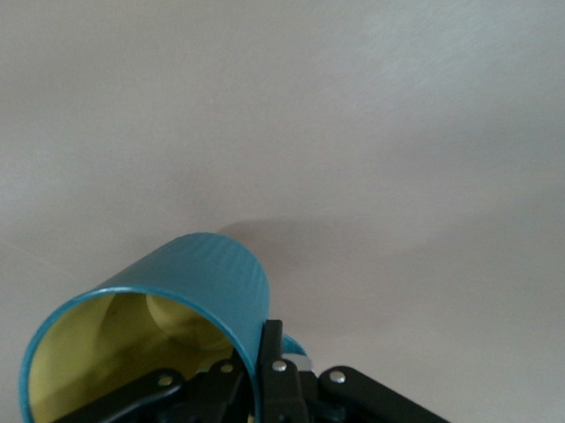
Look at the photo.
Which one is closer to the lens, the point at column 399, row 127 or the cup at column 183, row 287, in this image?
the cup at column 183, row 287
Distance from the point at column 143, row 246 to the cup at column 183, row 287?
14.1 cm
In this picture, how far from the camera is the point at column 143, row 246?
24.8 cm
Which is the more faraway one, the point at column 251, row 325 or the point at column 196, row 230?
the point at column 196, row 230
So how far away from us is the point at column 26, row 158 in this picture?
24.3 cm
